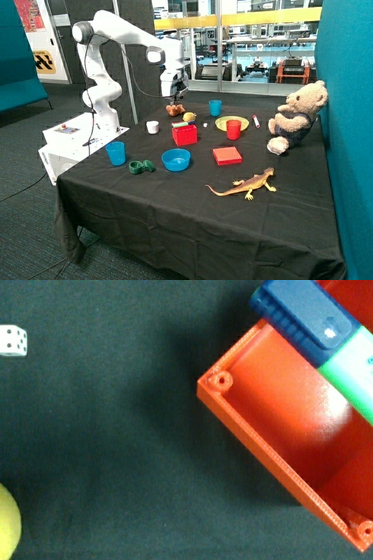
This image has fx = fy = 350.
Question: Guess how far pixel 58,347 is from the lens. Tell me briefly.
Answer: Pixel 58,347 sits about 23.3 cm away.

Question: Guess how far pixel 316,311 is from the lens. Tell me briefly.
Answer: Pixel 316,311 sits about 13.5 cm away.

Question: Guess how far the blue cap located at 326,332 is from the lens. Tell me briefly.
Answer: The blue cap located at 326,332 sits about 13.5 cm away.

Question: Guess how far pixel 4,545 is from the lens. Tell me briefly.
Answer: Pixel 4,545 sits about 19.4 cm away.

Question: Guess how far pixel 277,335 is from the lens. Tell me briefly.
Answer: Pixel 277,335 sits about 22.9 cm away.

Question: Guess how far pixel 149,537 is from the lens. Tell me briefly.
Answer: Pixel 149,537 sits about 23.2 cm away.

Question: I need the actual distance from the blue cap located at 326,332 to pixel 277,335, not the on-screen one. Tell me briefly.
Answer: I'd say 9.7 cm.

